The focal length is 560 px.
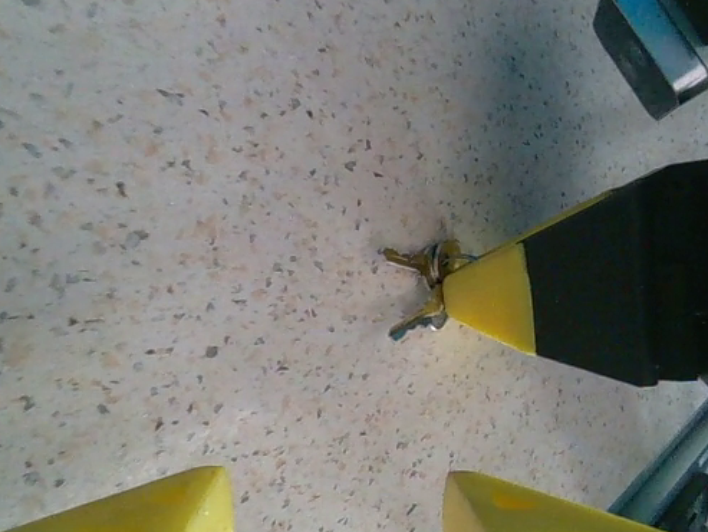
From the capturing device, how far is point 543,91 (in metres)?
0.24

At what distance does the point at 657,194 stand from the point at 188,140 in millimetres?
124

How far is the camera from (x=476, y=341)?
0.23 meters

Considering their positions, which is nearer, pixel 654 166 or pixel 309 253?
pixel 309 253

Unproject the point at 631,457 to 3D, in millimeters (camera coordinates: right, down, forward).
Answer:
(171, 118, 345)

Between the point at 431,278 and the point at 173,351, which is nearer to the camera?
the point at 173,351

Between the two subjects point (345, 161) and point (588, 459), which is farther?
point (588, 459)

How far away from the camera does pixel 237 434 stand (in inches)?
6.17

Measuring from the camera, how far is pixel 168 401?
0.14 metres

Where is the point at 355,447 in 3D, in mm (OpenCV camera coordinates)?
(0, 62, 188)

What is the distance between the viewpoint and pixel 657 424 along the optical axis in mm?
367

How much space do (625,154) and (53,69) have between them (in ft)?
0.90

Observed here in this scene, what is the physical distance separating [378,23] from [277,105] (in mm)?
48

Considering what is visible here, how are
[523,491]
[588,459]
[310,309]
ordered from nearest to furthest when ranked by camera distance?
[523,491]
[310,309]
[588,459]

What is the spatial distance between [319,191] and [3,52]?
0.09m

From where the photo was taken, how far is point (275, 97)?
0.511 ft

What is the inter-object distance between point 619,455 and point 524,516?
306mm

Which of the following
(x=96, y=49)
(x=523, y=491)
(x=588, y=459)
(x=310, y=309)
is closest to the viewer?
(x=523, y=491)

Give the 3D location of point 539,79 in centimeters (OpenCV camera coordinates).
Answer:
(7.7, -7.7, 24.0)

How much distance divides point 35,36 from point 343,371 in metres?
0.12

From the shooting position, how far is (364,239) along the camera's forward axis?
0.598ft

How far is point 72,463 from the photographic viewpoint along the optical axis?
0.13 metres

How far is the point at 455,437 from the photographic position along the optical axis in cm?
22.5
